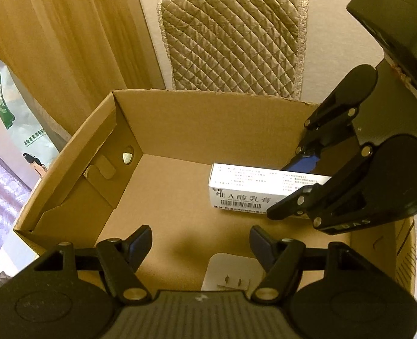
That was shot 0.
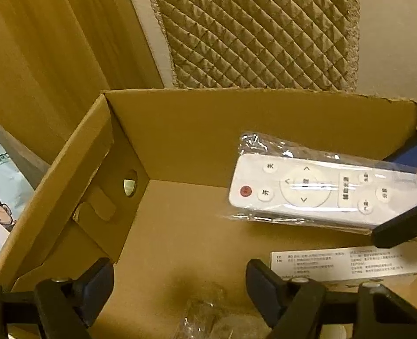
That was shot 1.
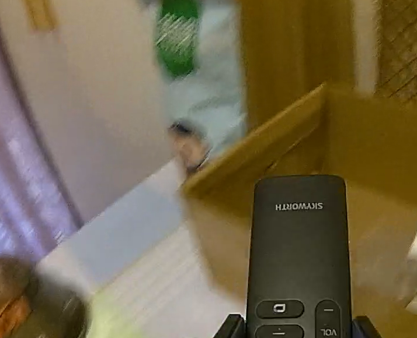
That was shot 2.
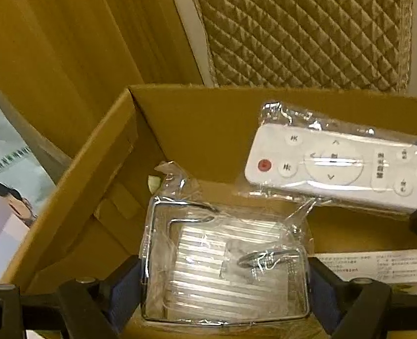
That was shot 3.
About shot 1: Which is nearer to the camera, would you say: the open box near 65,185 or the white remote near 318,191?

the white remote

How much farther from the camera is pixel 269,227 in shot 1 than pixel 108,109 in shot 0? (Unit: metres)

0.047 metres

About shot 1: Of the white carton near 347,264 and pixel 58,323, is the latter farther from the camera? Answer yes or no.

no

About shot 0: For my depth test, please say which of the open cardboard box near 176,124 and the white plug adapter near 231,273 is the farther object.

the open cardboard box

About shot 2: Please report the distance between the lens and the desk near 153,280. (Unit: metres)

0.455 metres

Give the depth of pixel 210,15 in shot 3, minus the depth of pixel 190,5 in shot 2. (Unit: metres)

0.273 metres

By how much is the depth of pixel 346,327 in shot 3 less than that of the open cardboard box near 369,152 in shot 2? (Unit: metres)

0.381 metres

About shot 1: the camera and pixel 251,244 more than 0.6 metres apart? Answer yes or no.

no

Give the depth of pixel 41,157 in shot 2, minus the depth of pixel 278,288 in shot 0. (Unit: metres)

1.277 metres

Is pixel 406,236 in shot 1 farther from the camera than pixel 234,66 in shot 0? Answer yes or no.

no

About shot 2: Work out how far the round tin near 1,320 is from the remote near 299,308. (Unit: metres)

0.311 metres

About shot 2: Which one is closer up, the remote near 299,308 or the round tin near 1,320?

the remote

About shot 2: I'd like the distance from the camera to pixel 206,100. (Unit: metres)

0.444 metres

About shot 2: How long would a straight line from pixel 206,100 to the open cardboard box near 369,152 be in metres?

0.184 metres

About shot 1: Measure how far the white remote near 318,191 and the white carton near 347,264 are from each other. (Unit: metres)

0.081 metres

